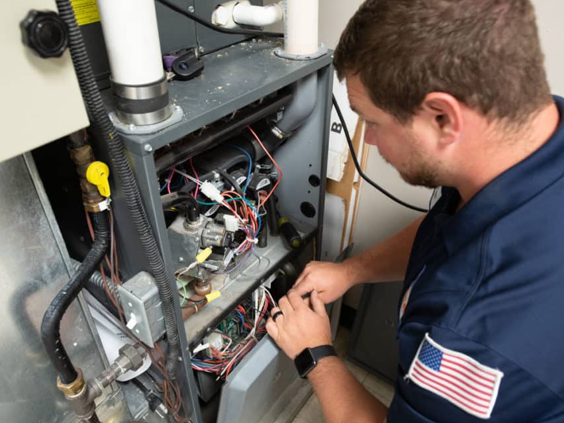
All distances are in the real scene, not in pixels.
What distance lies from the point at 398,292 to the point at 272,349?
1.96 feet

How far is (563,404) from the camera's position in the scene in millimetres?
591

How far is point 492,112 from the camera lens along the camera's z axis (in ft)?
1.99

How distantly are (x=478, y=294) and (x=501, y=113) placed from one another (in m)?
0.25

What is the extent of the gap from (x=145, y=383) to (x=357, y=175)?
843 mm

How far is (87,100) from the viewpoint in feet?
1.86

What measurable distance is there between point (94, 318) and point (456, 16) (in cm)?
97

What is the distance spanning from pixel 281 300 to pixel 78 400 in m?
0.45

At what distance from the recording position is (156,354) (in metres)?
0.93

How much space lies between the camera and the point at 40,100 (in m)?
0.49

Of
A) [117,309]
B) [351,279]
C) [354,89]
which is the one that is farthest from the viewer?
[351,279]

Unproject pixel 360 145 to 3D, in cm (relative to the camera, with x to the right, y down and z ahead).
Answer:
(23, -20, 129)

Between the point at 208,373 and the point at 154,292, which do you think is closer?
the point at 154,292

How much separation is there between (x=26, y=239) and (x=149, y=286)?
0.22 m

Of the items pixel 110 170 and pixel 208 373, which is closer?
pixel 110 170

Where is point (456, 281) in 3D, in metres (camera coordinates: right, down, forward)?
(0.26, 0.10, 0.65)

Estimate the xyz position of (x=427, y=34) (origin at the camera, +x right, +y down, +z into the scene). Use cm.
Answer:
(20, -24, 59)

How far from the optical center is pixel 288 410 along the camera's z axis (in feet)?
4.96

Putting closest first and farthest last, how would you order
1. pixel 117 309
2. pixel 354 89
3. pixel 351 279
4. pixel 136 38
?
pixel 136 38, pixel 354 89, pixel 117 309, pixel 351 279

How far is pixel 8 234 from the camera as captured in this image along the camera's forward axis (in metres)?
0.69

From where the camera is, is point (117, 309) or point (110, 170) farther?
point (117, 309)

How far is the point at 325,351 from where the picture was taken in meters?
0.92

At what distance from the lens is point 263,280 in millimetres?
1056
